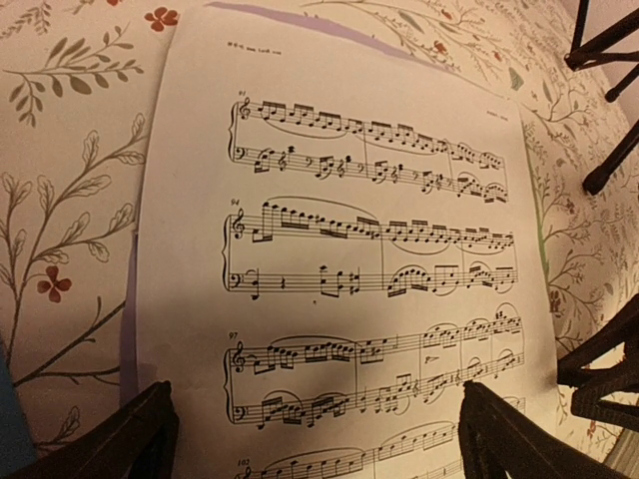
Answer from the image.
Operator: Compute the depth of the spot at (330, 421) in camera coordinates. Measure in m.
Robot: approximately 0.113 m
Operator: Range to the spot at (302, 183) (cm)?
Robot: approximately 13.0 cm
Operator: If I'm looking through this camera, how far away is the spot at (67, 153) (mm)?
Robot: approximately 99 mm
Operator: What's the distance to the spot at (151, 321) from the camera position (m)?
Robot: approximately 0.099 m
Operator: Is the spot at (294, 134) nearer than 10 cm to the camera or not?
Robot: no
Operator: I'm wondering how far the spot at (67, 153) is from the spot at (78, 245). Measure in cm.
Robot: approximately 3.6 cm
